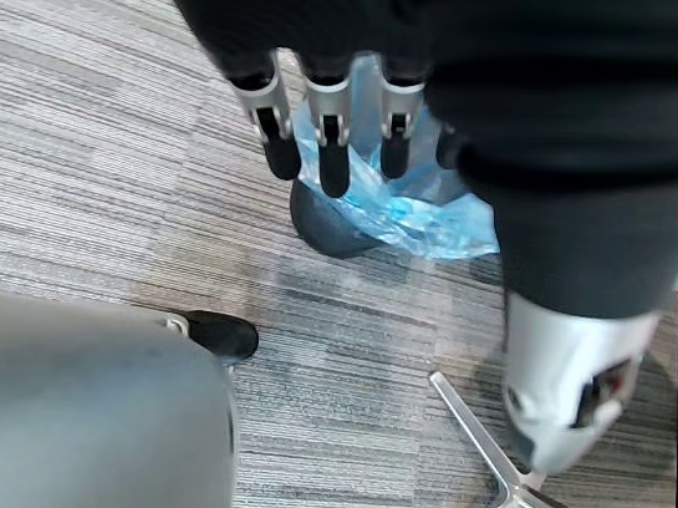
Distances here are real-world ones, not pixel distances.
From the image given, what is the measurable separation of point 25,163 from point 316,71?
0.581 meters

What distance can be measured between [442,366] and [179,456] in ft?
1.887

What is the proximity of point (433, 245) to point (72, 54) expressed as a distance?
1.933 ft

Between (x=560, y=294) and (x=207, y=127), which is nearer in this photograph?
(x=560, y=294)

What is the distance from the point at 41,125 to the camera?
0.545m

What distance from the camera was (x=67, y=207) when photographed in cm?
53.6

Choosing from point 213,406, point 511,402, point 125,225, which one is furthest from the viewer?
point 125,225

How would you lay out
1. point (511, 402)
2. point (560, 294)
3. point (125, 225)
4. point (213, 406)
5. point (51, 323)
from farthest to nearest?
point (125, 225) → point (213, 406) → point (51, 323) → point (511, 402) → point (560, 294)

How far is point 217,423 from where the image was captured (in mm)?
150

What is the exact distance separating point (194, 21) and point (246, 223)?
528mm

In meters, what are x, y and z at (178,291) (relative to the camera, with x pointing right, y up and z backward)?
(-0.223, -0.053, -0.550)

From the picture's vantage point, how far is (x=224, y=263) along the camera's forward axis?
1.877 feet

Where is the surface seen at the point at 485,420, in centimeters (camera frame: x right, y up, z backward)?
(25.9, -29.2, -64.0)

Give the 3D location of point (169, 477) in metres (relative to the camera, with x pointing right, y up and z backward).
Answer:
(-0.051, -0.068, -0.120)

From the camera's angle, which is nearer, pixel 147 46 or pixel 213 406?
pixel 213 406

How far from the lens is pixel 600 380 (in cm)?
6.5

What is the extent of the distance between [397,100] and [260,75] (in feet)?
0.172

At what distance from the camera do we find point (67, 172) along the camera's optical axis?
1.782 feet

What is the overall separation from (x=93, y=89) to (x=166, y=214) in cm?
20.4

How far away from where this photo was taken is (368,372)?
0.602 m

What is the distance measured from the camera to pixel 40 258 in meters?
0.519

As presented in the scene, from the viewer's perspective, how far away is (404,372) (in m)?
0.617
